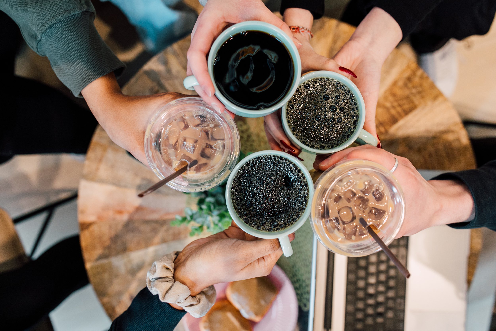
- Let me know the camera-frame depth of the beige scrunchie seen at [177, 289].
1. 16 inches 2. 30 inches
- 1
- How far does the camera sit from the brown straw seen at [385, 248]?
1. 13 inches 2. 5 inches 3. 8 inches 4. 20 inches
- 1
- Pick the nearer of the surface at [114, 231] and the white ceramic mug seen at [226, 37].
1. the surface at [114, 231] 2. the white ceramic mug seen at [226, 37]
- 2
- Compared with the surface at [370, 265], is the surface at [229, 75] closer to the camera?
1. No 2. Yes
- 2
